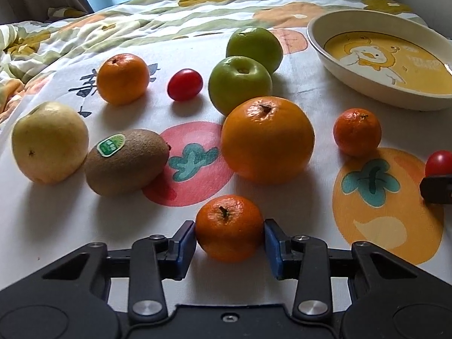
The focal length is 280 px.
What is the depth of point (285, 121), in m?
0.166
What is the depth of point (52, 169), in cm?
19.3
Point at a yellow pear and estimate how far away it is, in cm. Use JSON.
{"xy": [49, 142], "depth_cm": 18.5}
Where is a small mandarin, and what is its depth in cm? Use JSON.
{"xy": [229, 227], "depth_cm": 13.7}
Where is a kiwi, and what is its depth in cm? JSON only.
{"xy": [126, 162], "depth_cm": 17.9}
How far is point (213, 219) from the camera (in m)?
0.140
